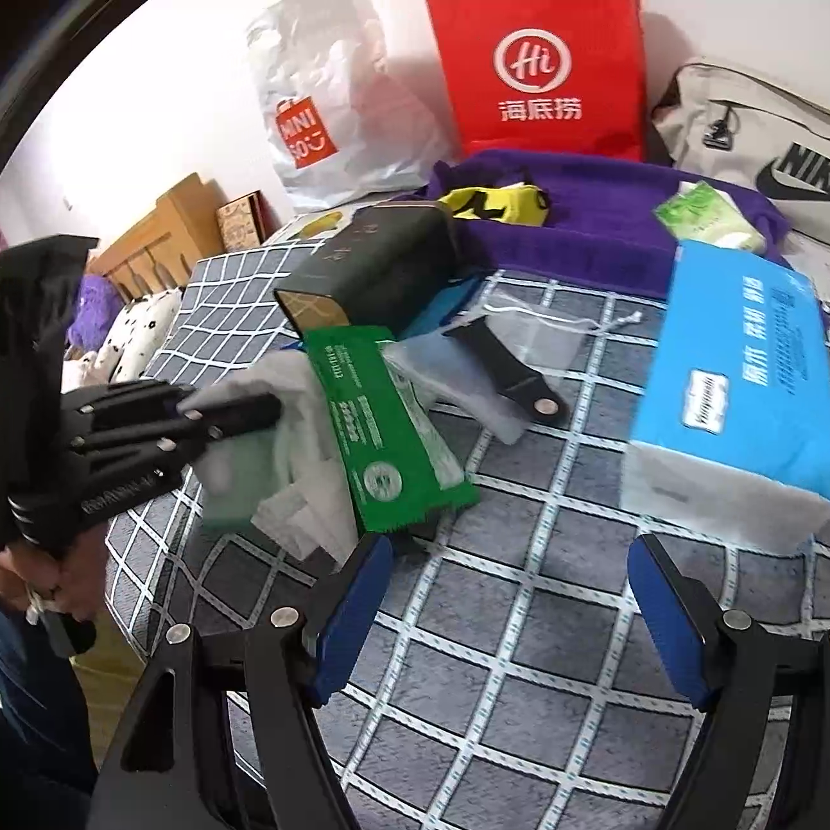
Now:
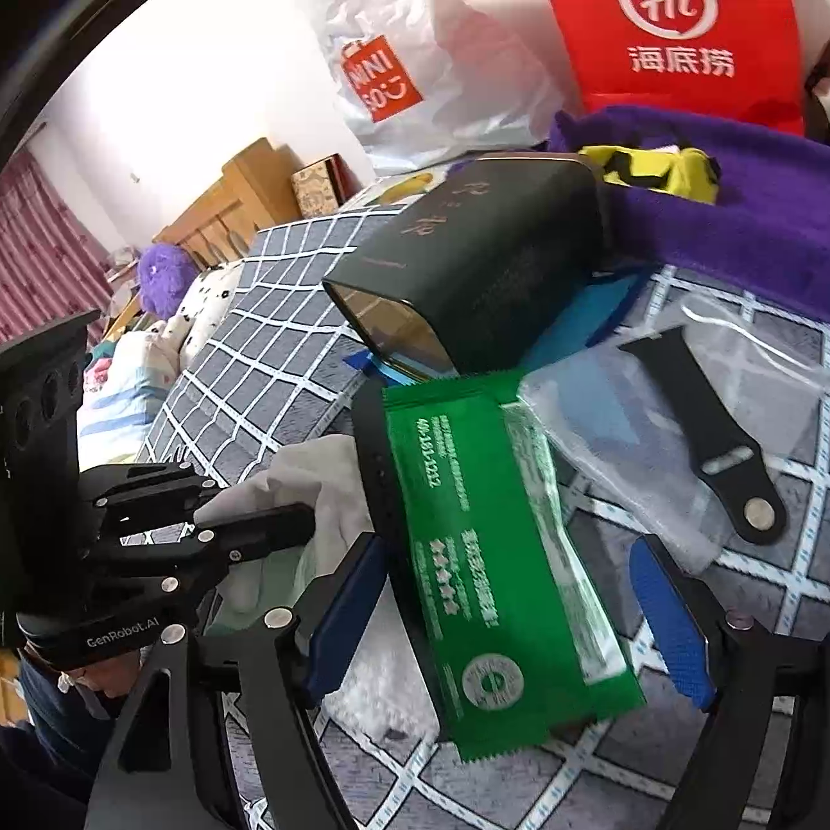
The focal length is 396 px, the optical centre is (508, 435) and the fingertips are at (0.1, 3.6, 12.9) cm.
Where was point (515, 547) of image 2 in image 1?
[390, 410]
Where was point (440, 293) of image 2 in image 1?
[347, 292]
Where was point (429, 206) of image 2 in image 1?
[339, 241]
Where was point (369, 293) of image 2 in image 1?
[304, 295]
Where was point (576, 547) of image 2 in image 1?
[429, 419]
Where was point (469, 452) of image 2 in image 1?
[359, 361]
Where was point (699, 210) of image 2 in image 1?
[517, 231]
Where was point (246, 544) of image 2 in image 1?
[224, 424]
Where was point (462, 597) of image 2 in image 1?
[360, 431]
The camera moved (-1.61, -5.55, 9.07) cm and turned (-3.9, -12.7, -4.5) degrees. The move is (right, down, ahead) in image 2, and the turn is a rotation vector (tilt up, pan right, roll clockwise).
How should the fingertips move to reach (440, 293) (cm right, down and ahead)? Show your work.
In image 1: (347, 292)
Lens distortion: too large to triangulate
Depth by eye ≈ 12.1 cm
Right of the camera ≈ -2.2 cm
Down from the camera ≈ -4.6 cm
Offset = (right, down, depth) - fingertips = (-2.2, -4.6, 12.1) - (0.1, 3.6, 12.9) = (-2.3, -8.2, -0.8) cm
Between the fingers? no
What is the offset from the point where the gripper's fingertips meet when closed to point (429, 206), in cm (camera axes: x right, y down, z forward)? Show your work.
In image 1: (339, 241)
Lens distortion: too large to triangulate
Depth by eye ≈ 15.4 cm
Right of the camera ≈ -3.6 cm
Down from the camera ≈ -10.3 cm
Offset = (right, down, depth) - fingertips = (-3.6, -10.3, 15.4) - (0.1, 3.6, 12.9) = (-3.7, -13.9, 2.5) cm
Between the fingers? no
